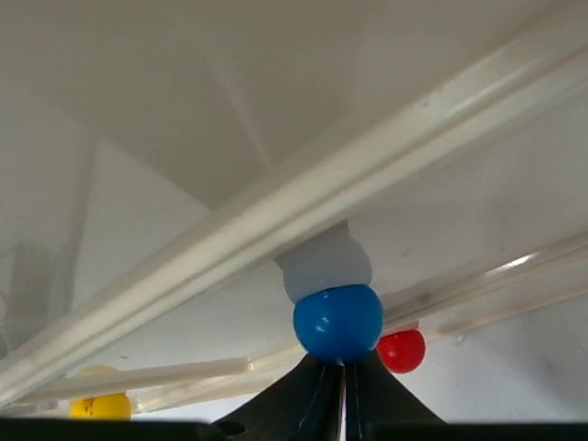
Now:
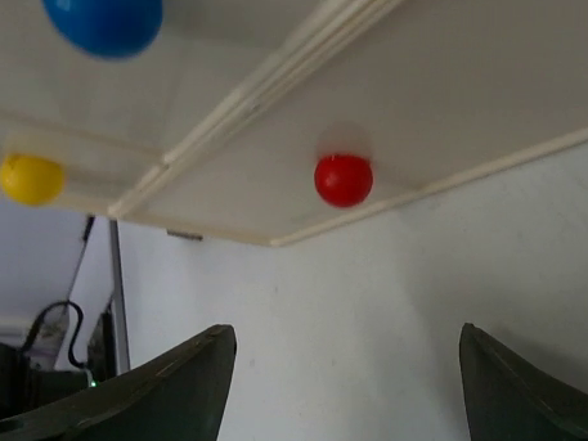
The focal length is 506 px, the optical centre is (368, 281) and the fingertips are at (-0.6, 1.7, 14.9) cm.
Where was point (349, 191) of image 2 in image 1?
[408, 358]
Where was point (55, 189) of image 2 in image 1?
[129, 409]
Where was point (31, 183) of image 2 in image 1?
[111, 411]
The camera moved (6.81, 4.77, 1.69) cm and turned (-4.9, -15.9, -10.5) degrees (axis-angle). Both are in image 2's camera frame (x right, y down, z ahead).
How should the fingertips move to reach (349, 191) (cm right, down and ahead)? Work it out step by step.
In image 1: (408, 358)
Lens distortion: small
Without the rotation = (408, 358) rotated by (4.9, 15.9, 10.5) degrees = (543, 337)
Shift in x = 543 - 349 = 194 px
Pixels from centre = 543 - 368 = 175 px
Depth = (focal length · move right - pixels from centre · move ahead) / shift = (506 · 6.81 - 175 · 1.69) / 194 = (3445.86 - 295.75) / 194 = 3150.11 / 194 = 16.2 cm
Right of the camera = (x - centre x) · depth / focal length = (349 - 368) · 16.2 / 506 = -0.6 cm
Down from the camera = (y - centre y) · depth / focal length = (191 - 281) · 16.2 / 506 = -2.9 cm
Offset = (right, down, depth) - fingertips = (-0.6, -2.9, 16.2) - (-0.6, 1.7, 14.9) = (0.0, -4.6, 1.3) cm
Between the fingers? no
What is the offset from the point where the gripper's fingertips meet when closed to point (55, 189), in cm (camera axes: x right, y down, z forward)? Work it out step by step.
In image 1: (129, 409)
Lens distortion: small
Without the rotation = (129, 409) rotated by (4.9, 15.9, 10.5) degrees = (273, 326)
Shift in x = 273 - 55 = 218 px
Pixels from centre = 273 - 368 = -95 px
Depth = (focal length · move right - pixels from centre · move ahead) / shift = (506 · 6.81 - (-95) · 1.69) / 218 = (3445.86 - (-160.55)) / 218 = 3606.41 / 218 = 16.5 cm
Right of the camera ≈ -10.3 cm
Down from the camera ≈ -3.1 cm
Offset = (right, down, depth) - fingertips = (-10.3, -3.1, 16.5) - (-0.6, 1.7, 14.9) = (-9.7, -4.8, 1.6) cm
Between the fingers? no
